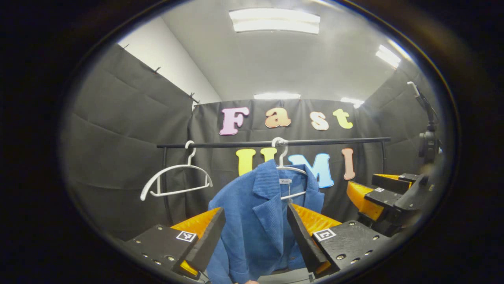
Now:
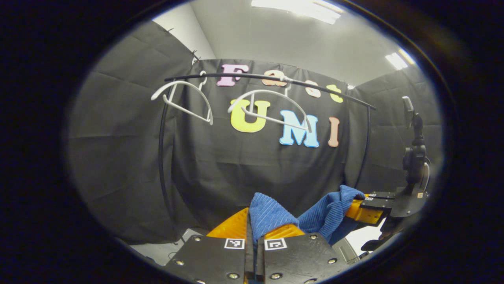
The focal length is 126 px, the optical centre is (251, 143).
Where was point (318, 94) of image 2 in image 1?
[325, 126]
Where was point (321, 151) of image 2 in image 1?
[336, 188]
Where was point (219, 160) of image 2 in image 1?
hidden
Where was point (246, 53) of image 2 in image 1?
[247, 88]
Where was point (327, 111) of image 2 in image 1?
[338, 143]
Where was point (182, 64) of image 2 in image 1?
[182, 112]
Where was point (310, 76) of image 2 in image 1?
[314, 106]
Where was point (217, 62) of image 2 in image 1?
[217, 107]
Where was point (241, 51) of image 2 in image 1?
[243, 87]
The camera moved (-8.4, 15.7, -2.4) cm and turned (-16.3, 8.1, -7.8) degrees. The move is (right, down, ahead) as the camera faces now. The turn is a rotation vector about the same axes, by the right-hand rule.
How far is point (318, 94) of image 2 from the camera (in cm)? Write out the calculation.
Match in image 1: (325, 126)
Lens distortion: too large to triangulate
Estimated depth ≈ 99.5 cm
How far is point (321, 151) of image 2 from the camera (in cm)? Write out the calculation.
Match in image 1: (336, 188)
Lens distortion: too large to triangulate
Estimated depth ≈ 89.1 cm
